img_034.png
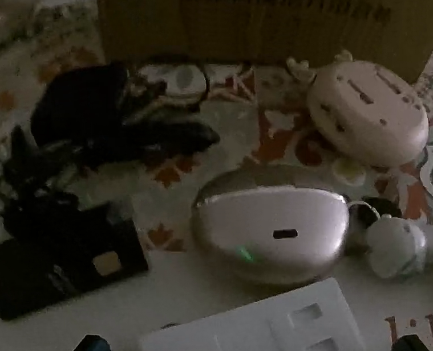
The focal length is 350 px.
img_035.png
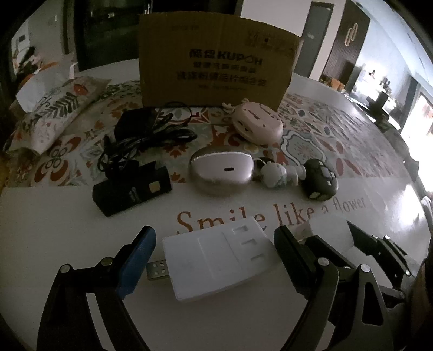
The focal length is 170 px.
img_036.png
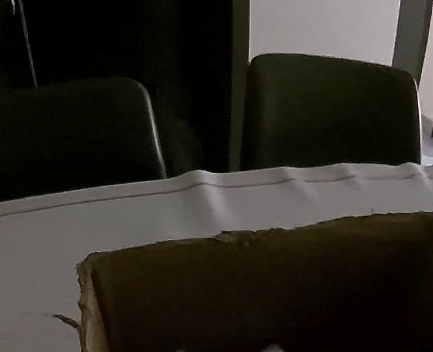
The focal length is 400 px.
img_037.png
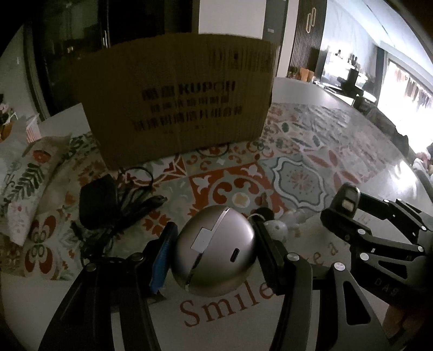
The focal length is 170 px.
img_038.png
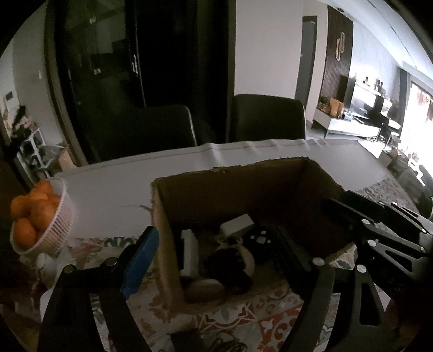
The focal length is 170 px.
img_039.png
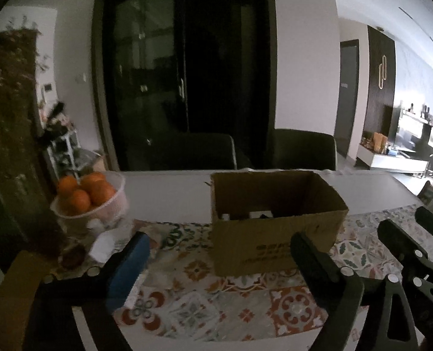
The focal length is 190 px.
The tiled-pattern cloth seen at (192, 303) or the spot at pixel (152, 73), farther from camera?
the spot at pixel (152, 73)
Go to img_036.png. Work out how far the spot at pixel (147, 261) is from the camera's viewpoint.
19.6 cm
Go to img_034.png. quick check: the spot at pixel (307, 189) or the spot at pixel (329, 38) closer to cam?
the spot at pixel (307, 189)
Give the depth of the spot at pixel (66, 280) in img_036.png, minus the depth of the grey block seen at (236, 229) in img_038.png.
11.8 cm
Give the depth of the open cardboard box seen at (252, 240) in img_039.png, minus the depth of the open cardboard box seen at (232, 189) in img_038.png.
3.7 cm
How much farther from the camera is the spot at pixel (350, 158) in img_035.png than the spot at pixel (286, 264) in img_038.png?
15.9 cm
